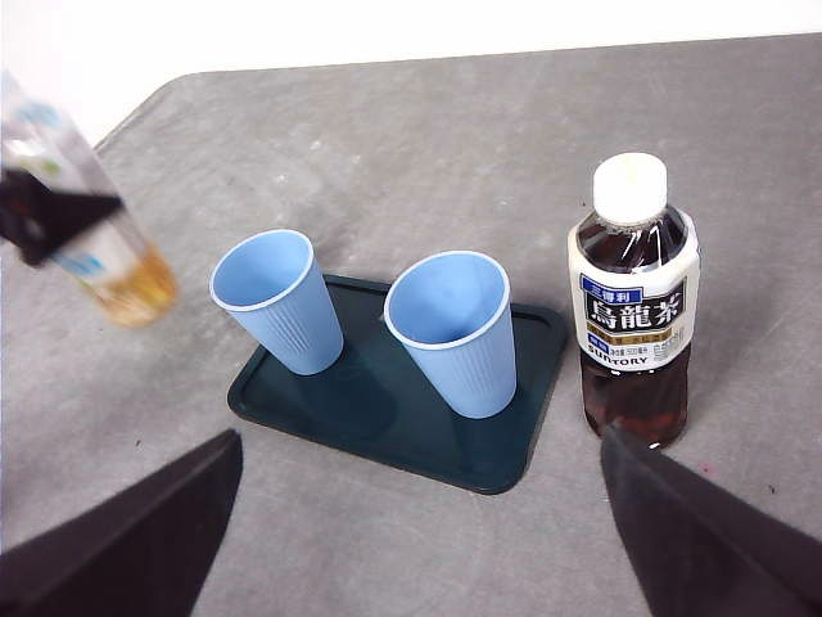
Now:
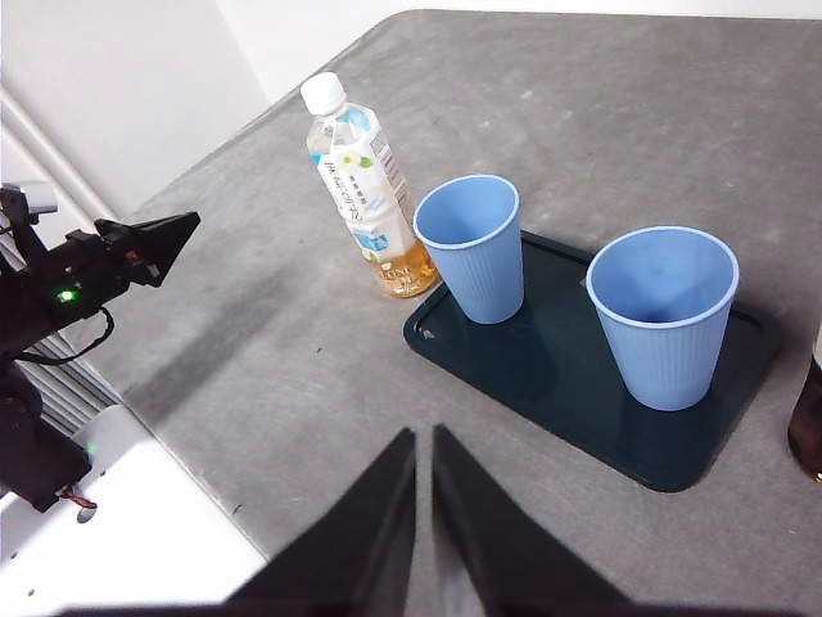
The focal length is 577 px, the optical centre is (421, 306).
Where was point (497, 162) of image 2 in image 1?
[298, 213]
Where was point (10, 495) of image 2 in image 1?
out of view
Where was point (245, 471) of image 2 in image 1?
hidden
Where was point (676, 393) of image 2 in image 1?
[489, 400]
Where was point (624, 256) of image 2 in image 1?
[416, 286]
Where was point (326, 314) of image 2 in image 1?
[142, 401]
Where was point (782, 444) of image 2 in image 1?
[584, 422]
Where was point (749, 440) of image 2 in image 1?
[557, 426]
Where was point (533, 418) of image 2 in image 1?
[370, 456]
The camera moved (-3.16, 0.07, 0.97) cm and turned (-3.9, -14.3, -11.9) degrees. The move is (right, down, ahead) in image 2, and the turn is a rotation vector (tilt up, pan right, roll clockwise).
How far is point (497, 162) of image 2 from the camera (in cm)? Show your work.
Match in image 1: (298, 213)
Lens distortion: small
Corrected for the turn = (298, 213) rotated by (3.9, 14.3, 11.9) degrees = (468, 166)
Parallax in x = 468 - 497 = -29 px
Pixels from centre = 468 - 421 = 47 px
Depth = (focal length * move right - pixels from centre * move ahead) / parallax = (577 * (-3.16) - 47 * 0.97) / (-29) = (-1823.32 - 45.59) / (-29) = -1868.91 / (-29) = 64.4 cm
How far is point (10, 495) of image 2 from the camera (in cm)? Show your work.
Match in image 1: out of view, so can't triangulate
Depth by eye ~ 54.9 cm
